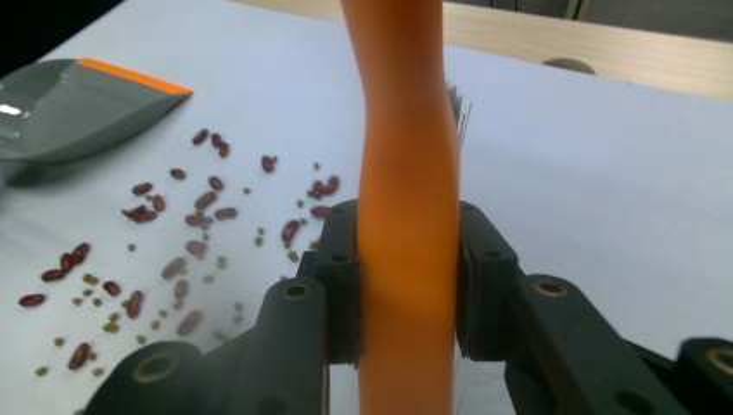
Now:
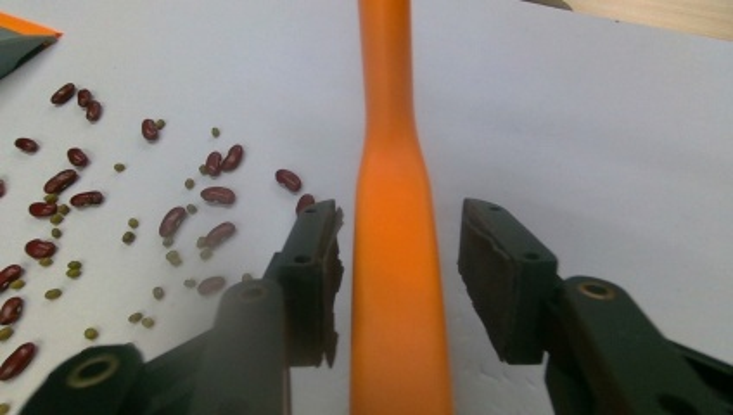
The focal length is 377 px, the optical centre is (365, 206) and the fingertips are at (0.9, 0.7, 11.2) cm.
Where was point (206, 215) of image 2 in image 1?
[314, 226]
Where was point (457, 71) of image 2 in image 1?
[500, 125]
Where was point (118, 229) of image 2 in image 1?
[250, 234]
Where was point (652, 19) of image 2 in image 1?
[662, 80]
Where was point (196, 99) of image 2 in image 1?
[299, 141]
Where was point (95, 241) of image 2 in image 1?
[234, 243]
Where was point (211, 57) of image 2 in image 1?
[309, 110]
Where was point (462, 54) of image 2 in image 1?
[504, 111]
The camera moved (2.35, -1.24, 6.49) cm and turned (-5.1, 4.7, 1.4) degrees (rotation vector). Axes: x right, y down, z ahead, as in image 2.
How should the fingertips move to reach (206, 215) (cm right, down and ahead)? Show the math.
Match in image 1: (314, 226)
Lens distortion: small
Corrected for the turn = (314, 226) rotated by (5.1, -4.7, -1.4) degrees = (282, 194)
Disparity in x = 282 - 206 = 76 px
Pixels from centre = 282 - 365 = -83 px
Depth = (focal length · move right - pixels from centre · move ahead) / disparity = (377 · 2.35 - (-83) · 6.49) / 76 = (885.95 - (-538.67)) / 76 = 1424.62 / 76 = 18.7 cm
Right of the camera = (x - centre x) · depth / focal length = (206 - 365) · 18.7 / 377 = -7.9 cm
Down from the camera = (y - centre y) · depth / focal length = (215 - 206) · 18.7 / 377 = 0.4 cm
From the fingertips = (right, down, depth) - fingertips = (-7.9, 0.4, 18.7) - (0.9, 0.7, 11.2) = (-8.8, -0.3, 7.5) cm
Between the fingers? no
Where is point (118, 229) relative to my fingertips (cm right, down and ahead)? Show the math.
Match in image 1: (250, 234)
Lens distortion: small
Corrected for the turn = (250, 234) rotated by (5.1, -4.7, -1.4) degrees = (216, 204)
Disparity in x = 216 - 118 = 98 px
Pixels from centre = 216 - 365 = -149 px
Depth = (focal length · move right - pixels from centre · move ahead) / disparity = (377 · 2.35 - (-149) · 6.49) / 98 = (885.95 - (-967.01)) / 98 = 1852.96 / 98 = 18.9 cm
Right of the camera = (x - centre x) · depth / focal length = (118 - 365) · 18.9 / 377 = -12.4 cm
Down from the camera = (y - centre y) · depth / focal length = (229 - 206) · 18.9 / 377 = 1.2 cm
From the fingertips = (right, down, depth) - fingertips = (-12.4, 1.2, 18.9) - (0.9, 0.7, 11.2) = (-13.3, 0.5, 7.7) cm
Between the fingers? no
